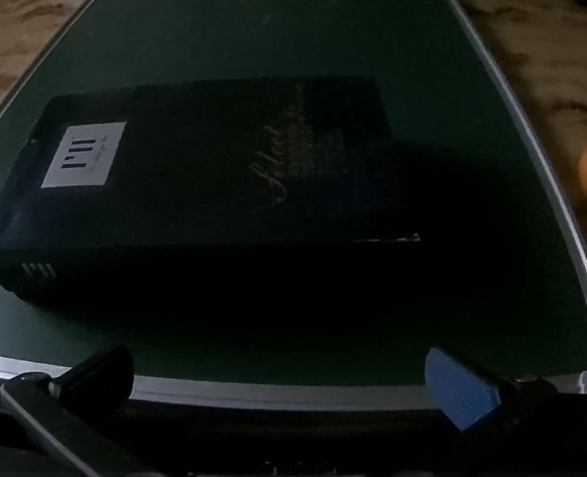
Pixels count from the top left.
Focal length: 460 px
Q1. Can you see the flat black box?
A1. Yes

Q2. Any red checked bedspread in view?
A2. No

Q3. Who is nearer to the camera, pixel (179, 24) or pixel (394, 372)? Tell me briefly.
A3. Pixel (394, 372), by the look of it.

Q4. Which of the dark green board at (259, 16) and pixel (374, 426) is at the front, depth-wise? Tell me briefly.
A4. Looks like pixel (374, 426).

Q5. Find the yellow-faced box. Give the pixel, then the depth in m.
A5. I can't spot any yellow-faced box.

